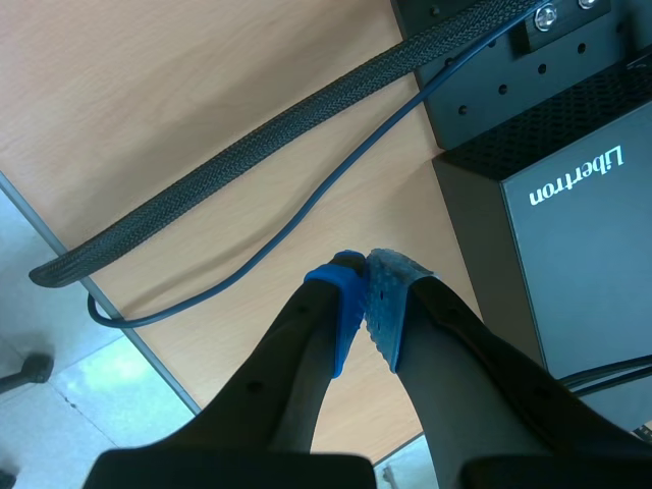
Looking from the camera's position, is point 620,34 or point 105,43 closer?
point 105,43

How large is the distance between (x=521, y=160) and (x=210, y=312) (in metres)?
0.214

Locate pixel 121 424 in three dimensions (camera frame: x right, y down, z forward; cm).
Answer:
(-57.6, 47.8, 110.2)

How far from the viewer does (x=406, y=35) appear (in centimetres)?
23.6

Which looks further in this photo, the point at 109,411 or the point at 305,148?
the point at 109,411

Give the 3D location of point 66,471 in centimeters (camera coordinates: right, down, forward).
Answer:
(-74.0, 61.8, 111.8)

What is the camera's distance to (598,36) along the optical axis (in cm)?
26.1

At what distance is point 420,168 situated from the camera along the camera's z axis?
0.273 metres

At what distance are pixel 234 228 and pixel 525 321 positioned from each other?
0.640 feet

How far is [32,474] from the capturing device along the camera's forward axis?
1.095 m

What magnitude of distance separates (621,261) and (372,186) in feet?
0.524

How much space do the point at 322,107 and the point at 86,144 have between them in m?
0.132

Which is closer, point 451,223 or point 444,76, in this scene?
point 444,76

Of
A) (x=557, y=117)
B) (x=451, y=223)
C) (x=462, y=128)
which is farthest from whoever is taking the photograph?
(x=451, y=223)

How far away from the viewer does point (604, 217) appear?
22.7cm

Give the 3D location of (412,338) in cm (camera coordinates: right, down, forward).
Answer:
(2.1, 2.2, 10.2)

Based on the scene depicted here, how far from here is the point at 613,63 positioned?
271mm

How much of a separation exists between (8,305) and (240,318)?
36.86 inches

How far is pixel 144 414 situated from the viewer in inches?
43.52

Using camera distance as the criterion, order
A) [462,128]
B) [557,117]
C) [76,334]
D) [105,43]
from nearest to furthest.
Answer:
1. [105,43]
2. [557,117]
3. [462,128]
4. [76,334]

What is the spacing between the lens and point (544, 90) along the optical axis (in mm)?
266

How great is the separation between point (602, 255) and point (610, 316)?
4.9cm

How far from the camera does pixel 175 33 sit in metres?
0.212
